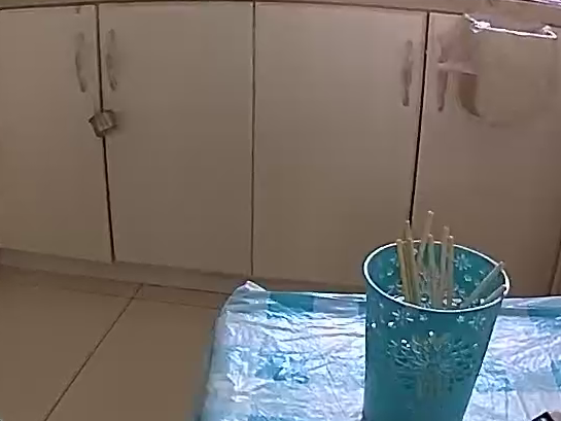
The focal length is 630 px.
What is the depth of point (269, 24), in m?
1.291
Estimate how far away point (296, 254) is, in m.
1.508
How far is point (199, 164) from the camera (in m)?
1.456
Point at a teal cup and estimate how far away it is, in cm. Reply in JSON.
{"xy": [430, 347], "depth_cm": 49.7}
